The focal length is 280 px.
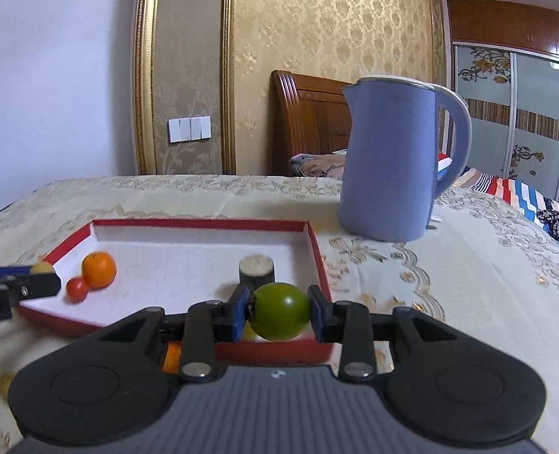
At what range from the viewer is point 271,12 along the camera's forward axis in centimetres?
103.0

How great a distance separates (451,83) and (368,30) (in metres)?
1.985

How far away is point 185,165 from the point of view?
1033 mm

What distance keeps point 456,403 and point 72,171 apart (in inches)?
45.55

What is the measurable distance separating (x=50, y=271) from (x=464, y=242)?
514mm

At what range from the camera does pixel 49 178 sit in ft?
2.481

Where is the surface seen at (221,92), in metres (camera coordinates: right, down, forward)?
(-0.235, -0.546, 1.012)

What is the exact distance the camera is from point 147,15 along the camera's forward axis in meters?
0.687

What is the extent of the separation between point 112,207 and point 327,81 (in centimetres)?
127.0

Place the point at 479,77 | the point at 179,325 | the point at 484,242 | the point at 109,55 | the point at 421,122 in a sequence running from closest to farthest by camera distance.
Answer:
the point at 179,325
the point at 421,122
the point at 484,242
the point at 109,55
the point at 479,77

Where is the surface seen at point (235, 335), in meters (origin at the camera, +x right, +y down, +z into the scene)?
(-0.016, 0.039, 0.093)

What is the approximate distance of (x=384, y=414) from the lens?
42 millimetres

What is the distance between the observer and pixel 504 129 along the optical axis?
2256mm

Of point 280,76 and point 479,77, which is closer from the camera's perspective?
point 280,76

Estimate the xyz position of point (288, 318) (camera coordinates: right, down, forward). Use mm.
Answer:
(4, 41, 120)

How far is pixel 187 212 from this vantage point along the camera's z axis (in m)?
0.459

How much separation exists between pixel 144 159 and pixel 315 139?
0.795 meters

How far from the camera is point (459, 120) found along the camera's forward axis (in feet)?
1.078

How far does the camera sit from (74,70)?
678mm

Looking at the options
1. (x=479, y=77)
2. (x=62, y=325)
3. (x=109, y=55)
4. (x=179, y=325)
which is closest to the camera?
(x=179, y=325)

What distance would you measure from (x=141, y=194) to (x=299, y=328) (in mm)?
524

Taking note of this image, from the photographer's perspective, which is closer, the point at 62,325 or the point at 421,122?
the point at 62,325

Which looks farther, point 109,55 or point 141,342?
point 109,55
